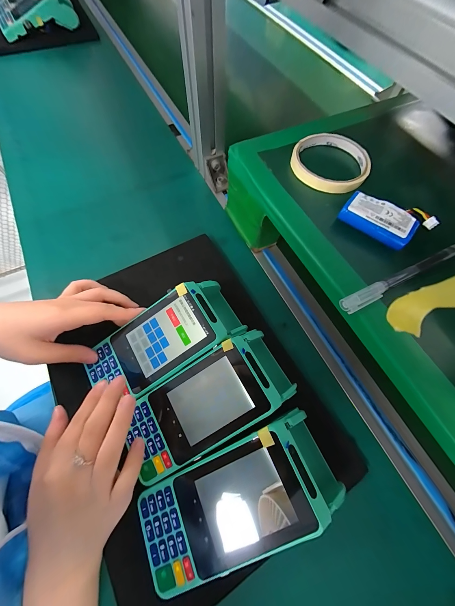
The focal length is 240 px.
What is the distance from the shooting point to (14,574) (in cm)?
17.8

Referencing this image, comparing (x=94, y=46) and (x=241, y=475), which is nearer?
(x=241, y=475)

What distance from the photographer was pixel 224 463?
0.20 m

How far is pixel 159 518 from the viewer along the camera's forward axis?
0.20 metres

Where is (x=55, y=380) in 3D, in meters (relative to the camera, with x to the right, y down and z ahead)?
(-0.190, 0.086, 0.262)

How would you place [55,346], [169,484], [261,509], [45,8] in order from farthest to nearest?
1. [45,8]
2. [55,346]
3. [169,484]
4. [261,509]

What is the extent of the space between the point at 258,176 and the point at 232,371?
8.58 inches

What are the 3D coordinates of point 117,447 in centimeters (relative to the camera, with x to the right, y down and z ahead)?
(-8.5, 11.1, 18.1)

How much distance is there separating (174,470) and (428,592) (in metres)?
0.40

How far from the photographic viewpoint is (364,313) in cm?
20.3

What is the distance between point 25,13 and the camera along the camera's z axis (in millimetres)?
527

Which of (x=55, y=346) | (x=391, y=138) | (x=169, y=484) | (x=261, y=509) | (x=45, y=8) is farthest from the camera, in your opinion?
(x=45, y=8)

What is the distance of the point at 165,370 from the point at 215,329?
0.06 metres

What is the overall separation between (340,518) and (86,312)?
0.55 meters

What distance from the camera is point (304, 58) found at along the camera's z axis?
785 mm

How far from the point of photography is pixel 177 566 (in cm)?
18.6

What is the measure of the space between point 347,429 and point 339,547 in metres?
0.30

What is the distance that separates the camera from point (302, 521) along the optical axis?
175mm

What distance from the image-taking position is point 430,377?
19.1 centimetres

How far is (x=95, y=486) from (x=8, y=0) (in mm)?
1043

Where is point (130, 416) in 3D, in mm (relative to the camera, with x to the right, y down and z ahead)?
(-79, 93, 194)

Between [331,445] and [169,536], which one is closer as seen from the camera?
[169,536]
